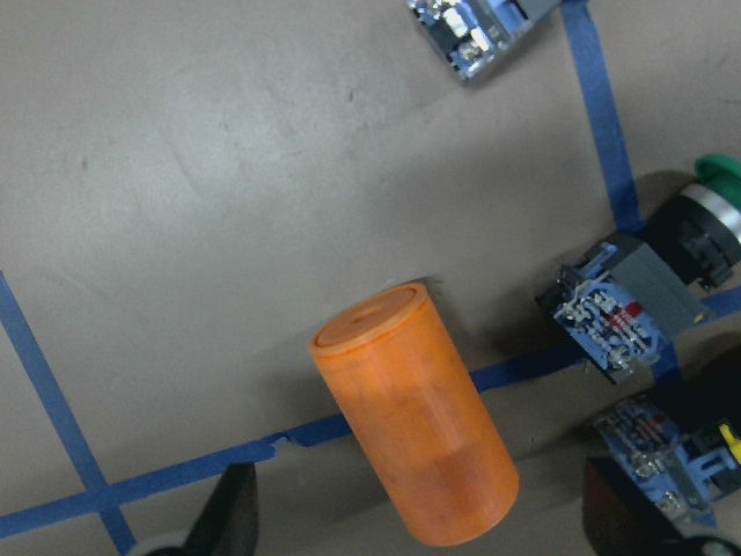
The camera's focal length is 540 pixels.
Operator: In the wrist view, how should the gripper be shifted to sit in line with the green cap near (719, 170) (inches)? A rough figure will do. Number only. Count right and down as positive.
Robot: (+4, -4)
Operator: How much more must the gripper move forward for its fingers to be level with the green cap near (719, 170) (inches)? A rough figure will do. Number only.
Robot: 1
Operator: Verify: TCP axis passes within 0.59 inches of the orange cylinder near (389, 364).
Robot: no
